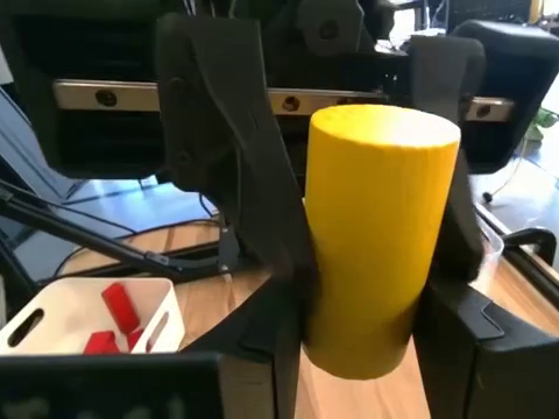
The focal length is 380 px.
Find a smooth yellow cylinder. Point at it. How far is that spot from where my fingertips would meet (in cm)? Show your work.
Where the fingertips would meet: pixel (353, 274), depth ≈ 10.9 cm
Smooth yellow cylinder: pixel (382, 147), depth ≈ 6.5 cm
Ahead = object depth - fingertip depth = 6.5 - 10.9 = -4.4 cm
Right of the fingertips ≈ 0.1 cm
Down from the fingertips ≈ -2.9 cm
Distance = √(ahead² + right² + down²) = √((-4.4)² + 0.1² + (-2.9)²) = 5.3 cm
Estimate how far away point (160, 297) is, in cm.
51.3
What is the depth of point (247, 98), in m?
0.10
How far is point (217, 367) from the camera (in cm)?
3.7
